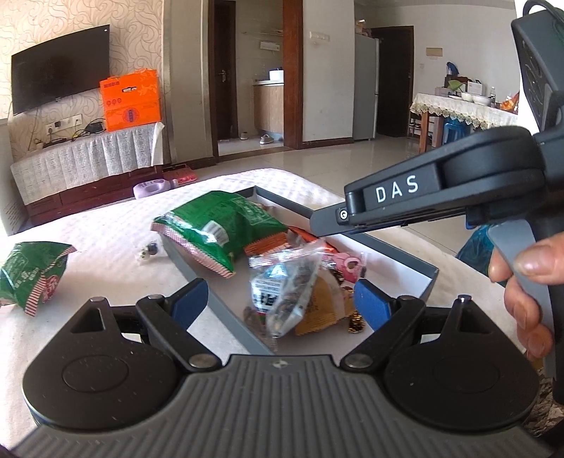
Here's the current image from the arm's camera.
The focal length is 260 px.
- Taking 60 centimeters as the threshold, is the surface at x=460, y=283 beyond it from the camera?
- No.
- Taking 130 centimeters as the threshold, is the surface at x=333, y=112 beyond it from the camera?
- Yes.
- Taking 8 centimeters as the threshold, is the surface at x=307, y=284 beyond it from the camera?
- Yes.
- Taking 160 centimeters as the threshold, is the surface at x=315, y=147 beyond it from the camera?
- Yes.
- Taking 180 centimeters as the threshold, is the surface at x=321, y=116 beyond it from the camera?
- Yes.
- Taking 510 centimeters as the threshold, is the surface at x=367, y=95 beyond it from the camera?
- No.
